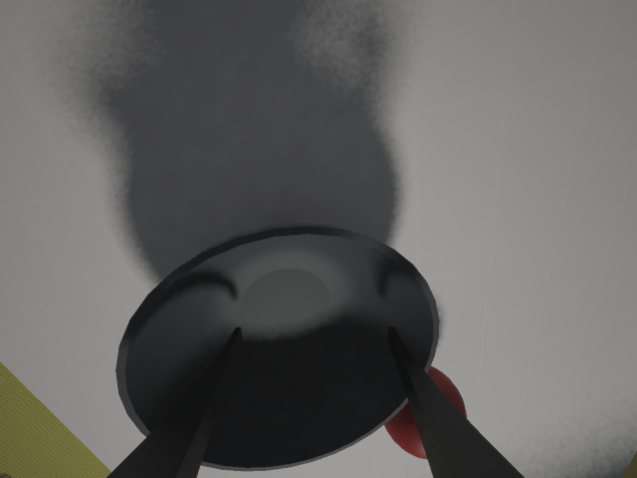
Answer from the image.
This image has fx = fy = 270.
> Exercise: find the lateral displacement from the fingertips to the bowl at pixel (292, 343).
Left 15 mm
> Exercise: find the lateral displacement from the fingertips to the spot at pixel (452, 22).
Right 64 mm
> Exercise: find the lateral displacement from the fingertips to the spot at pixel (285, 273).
Left 17 mm
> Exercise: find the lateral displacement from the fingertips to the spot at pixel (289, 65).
Left 11 mm
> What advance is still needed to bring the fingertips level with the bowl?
Around 21 mm
